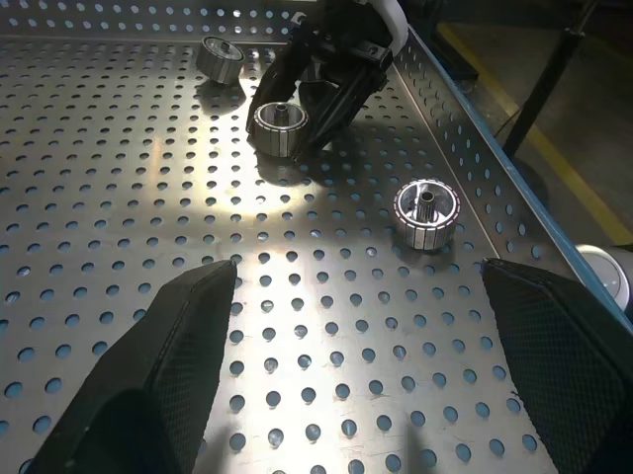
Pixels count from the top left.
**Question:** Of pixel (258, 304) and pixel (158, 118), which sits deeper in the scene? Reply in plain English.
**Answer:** Between pixel (258, 304) and pixel (158, 118), the more distant from the lens is pixel (158, 118).

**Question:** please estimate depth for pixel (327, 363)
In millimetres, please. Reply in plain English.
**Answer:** From where the picture was taken, pixel (327, 363) is about 174 mm away.

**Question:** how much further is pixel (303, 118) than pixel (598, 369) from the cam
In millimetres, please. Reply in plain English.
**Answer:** The distance from the camera to pixel (303, 118) minus the distance to pixel (598, 369) comes out to 196 mm.

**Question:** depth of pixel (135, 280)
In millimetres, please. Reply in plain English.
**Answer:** Along the camera's viewing axis, pixel (135, 280) is 194 mm out.

